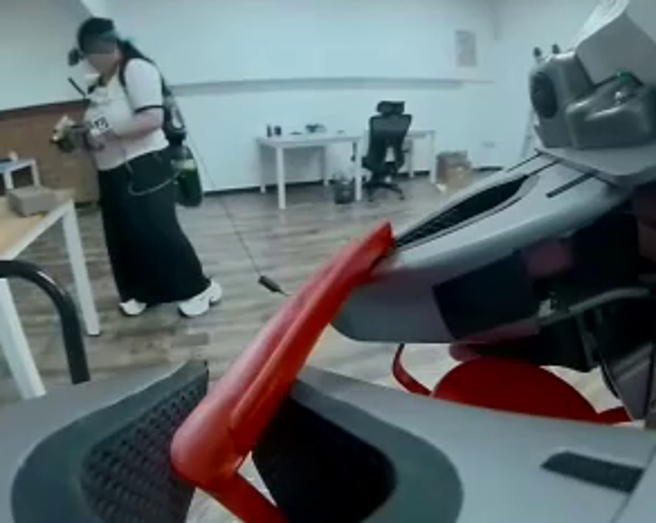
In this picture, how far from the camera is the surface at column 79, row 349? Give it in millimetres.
about 407 millimetres
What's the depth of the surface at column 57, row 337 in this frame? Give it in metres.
about 1.373 metres
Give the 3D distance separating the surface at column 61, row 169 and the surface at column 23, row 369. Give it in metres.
about 3.842 metres
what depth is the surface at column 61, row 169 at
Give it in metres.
about 3.286 metres
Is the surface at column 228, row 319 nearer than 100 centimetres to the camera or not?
no
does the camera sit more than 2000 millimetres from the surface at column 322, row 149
yes
